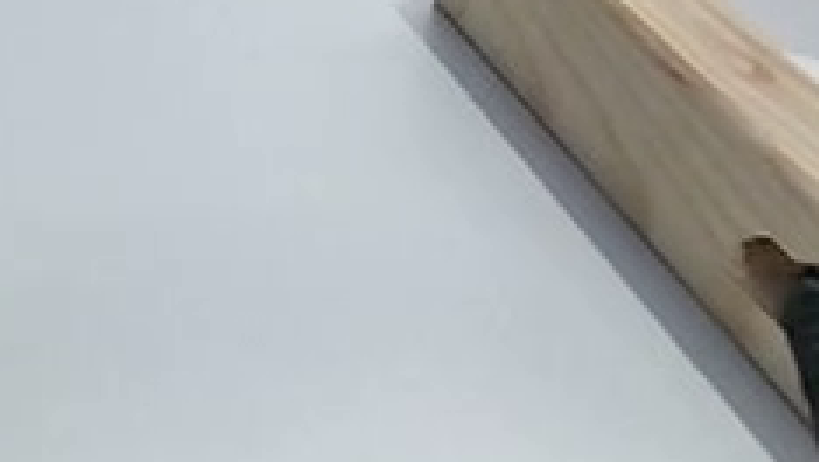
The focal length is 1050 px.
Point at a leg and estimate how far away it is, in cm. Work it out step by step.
Location: (701, 106)
Edges: (654, 248), (806, 69)
Apparent size = sqrt((806 - 654)**2 + (248 - 69)**2) = 235 px
True size ~ 3.8 cm
Distance = focal length * true size / apparent size = 1050 * 3.8 / 235 = 17.0 cm
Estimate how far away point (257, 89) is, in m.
0.22
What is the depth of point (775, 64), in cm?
17.3
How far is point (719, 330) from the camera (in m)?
0.18
